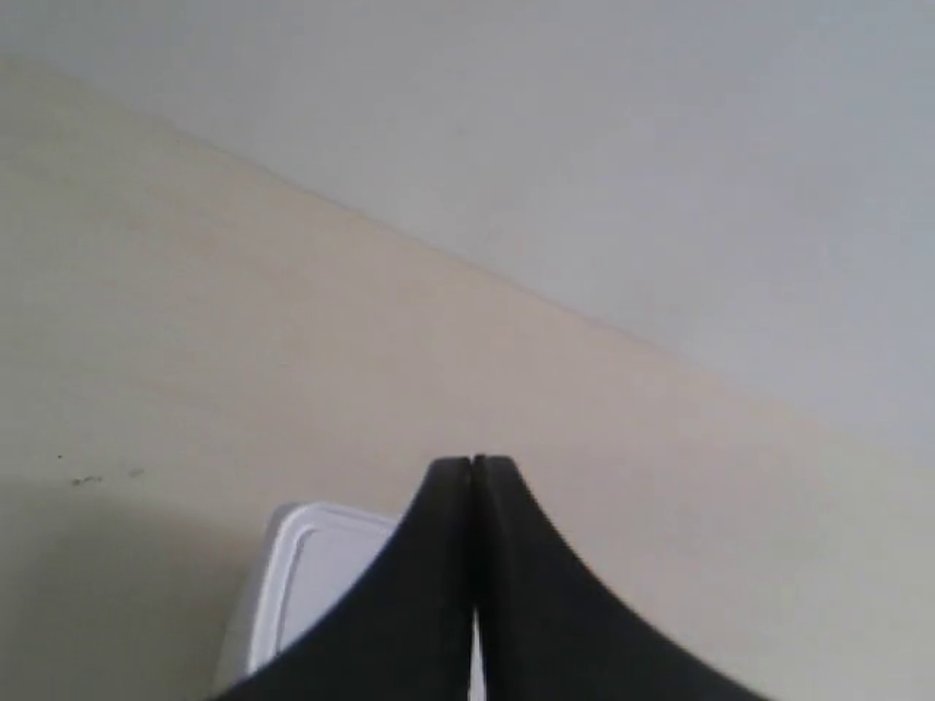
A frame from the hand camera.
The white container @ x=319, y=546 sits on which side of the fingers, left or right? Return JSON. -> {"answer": "left"}
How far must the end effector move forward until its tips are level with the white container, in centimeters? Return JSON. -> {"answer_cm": 18.4}
